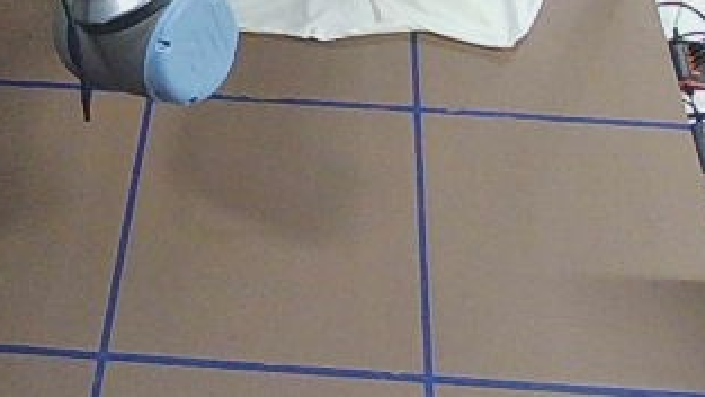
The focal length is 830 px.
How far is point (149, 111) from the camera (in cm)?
123.5
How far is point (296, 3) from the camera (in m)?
1.355
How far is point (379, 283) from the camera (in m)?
1.080
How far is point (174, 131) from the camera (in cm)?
121.6
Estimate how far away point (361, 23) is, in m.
1.321
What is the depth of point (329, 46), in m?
1.306
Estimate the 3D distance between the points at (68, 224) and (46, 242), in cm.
3.8
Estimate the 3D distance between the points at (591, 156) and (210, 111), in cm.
55.4
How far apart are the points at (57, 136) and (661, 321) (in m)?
0.847
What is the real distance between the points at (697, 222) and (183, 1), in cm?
79.5
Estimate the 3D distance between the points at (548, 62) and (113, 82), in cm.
75.0
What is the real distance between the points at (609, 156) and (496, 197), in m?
0.184
